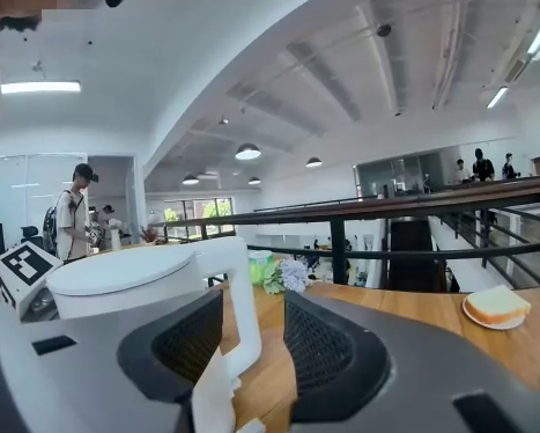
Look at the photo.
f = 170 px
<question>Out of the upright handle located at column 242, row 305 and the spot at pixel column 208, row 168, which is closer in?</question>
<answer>The upright handle located at column 242, row 305.</answer>
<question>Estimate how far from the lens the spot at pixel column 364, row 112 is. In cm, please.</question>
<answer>467.6 centimeters.</answer>
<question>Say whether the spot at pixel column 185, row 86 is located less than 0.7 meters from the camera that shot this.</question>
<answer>No.</answer>
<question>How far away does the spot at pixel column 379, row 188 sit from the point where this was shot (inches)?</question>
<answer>199.6 inches.</answer>
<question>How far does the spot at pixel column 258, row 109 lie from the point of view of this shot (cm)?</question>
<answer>376.7 centimeters.</answer>
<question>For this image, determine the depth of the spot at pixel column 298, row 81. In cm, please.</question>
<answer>315.0 centimeters.</answer>
